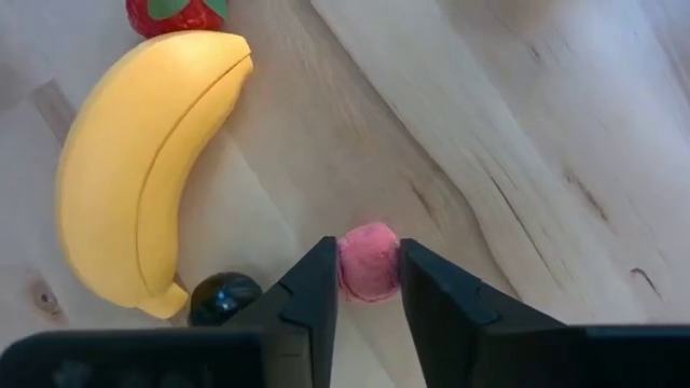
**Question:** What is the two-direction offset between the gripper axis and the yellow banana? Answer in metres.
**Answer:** Shift it 0.068 m left and 0.026 m up.

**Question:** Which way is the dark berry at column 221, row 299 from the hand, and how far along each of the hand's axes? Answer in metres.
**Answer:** Move 0.048 m left, 0.014 m down and 0.005 m back.

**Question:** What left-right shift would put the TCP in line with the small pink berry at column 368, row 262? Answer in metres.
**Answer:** Estimate: 0.003 m left.

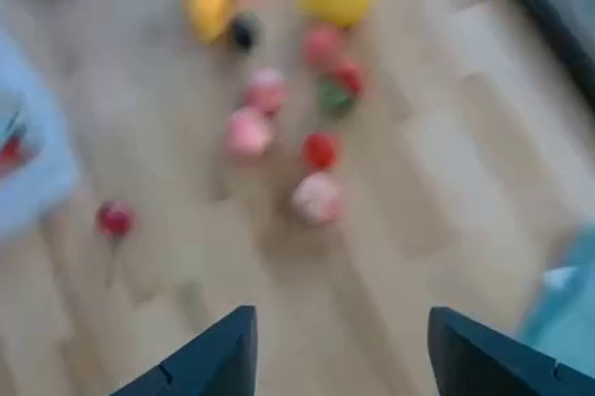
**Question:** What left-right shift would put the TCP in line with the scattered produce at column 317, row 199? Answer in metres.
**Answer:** Estimate: 0.008 m left.

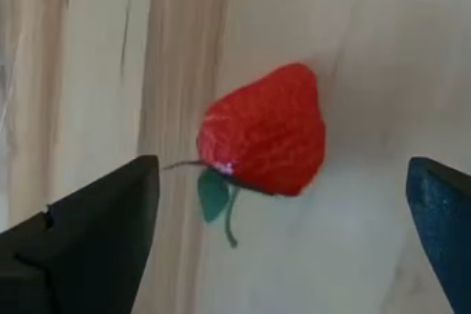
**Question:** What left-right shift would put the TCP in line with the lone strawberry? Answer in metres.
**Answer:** Estimate: 0.005 m left.

